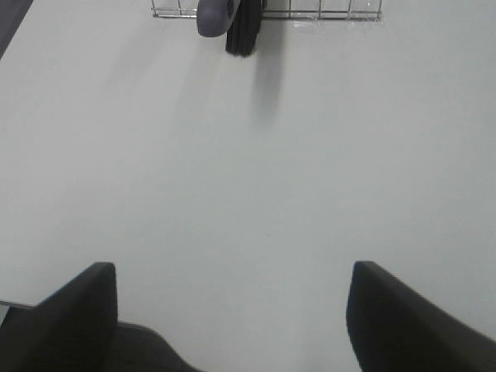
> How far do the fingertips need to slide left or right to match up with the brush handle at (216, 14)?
0.007 m left
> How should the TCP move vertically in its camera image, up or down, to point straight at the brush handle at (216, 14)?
Up
